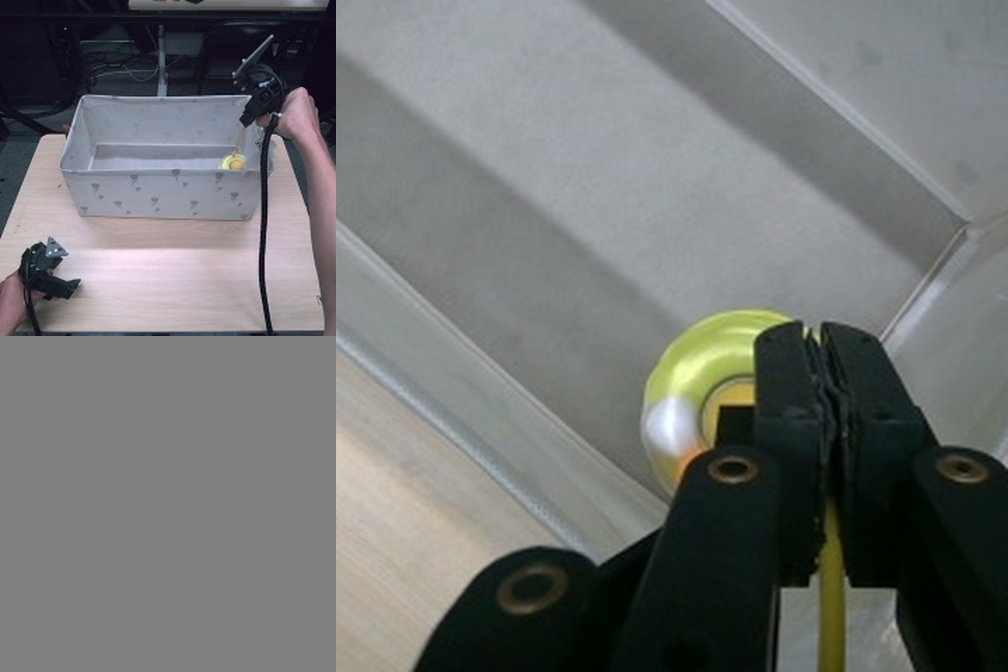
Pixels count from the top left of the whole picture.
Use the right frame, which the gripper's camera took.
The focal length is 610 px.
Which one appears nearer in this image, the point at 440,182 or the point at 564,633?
the point at 564,633

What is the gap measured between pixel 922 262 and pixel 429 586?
0.355 metres

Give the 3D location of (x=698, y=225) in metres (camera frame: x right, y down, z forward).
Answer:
(0.018, -0.070, 0.384)

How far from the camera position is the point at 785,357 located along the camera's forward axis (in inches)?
4.15

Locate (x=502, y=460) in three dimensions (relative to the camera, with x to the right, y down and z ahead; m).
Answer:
(-0.049, 0.036, 0.187)

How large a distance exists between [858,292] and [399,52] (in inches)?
12.71

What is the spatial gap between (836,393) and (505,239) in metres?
0.327

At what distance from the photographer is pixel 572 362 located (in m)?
0.377

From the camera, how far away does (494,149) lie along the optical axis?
0.392 m

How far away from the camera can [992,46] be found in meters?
0.268

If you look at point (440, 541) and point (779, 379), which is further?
point (440, 541)

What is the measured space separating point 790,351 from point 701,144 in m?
0.307

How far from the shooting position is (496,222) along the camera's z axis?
1.270 ft

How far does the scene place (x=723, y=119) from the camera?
1.284 feet

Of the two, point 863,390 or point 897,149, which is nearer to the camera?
point 863,390

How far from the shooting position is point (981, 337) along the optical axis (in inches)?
9.93

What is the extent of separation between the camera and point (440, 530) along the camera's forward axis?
14.62 inches
